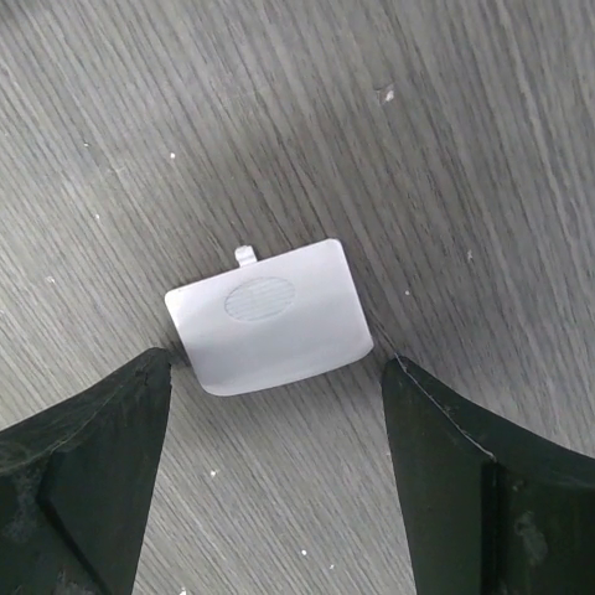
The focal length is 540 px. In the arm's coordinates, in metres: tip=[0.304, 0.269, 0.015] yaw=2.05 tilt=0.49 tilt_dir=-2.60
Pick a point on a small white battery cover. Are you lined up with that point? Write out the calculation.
Small white battery cover: at (269, 321)
Where the gripper would land: (275, 355)
Gap right in the picture ~ -0.003 m
Gap up in the picture ~ 0.010 m
Picture right, in the arm's axes = (cos(yaw), sin(yaw)) = (cos(2.05), sin(2.05)) = (-0.461, 0.887)
Picture up, in the arm's axes = (-sin(yaw), cos(yaw)) = (-0.887, -0.461)
Move = gap right * picture right + gap up * picture up = -0.003 * (-0.461, 0.887) + 0.010 * (-0.887, -0.461) = (-0.007, -0.007) m
Target = tip + move = (0.304, 0.269) + (-0.007, -0.007) = (0.297, 0.262) m
Distance to move = sqrt((-0.007)**2 + (-0.007)**2) = 0.010 m
Lined up (within 0.02 m)? 0.010 < 0.02, so yes
